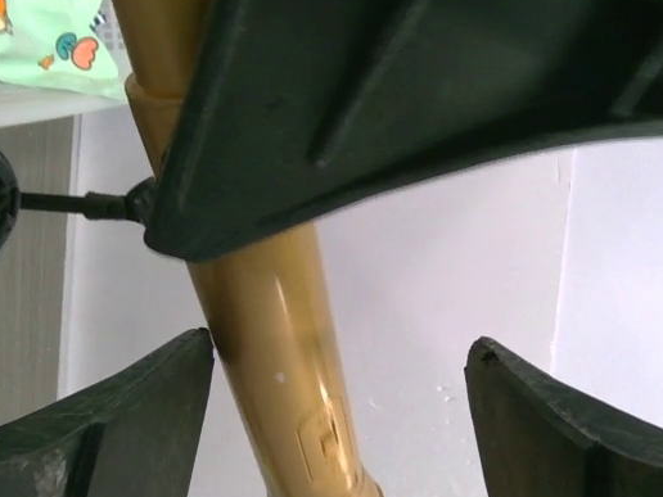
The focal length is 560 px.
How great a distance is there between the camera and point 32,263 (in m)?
0.614

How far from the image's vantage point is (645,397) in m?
0.603

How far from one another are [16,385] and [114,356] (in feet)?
0.399

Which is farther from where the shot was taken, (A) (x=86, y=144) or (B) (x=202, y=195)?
(A) (x=86, y=144)

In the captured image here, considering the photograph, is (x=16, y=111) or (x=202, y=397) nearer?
(x=202, y=397)

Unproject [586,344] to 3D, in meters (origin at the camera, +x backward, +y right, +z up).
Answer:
(-0.614, 0.289, -0.109)

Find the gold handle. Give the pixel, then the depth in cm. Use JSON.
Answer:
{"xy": [284, 385], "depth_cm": 14.4}

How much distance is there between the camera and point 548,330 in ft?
2.032

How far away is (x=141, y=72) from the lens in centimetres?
9.9

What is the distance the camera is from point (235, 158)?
9.6 cm

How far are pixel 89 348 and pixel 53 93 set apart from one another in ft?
1.100

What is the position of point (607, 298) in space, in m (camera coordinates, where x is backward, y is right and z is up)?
(-0.612, 0.310, -0.056)

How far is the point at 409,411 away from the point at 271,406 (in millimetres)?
525

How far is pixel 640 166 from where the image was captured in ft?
2.002

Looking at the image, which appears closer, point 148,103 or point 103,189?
point 148,103

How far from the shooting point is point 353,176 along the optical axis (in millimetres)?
101

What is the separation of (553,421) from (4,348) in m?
0.622

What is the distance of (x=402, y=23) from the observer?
0.080 metres
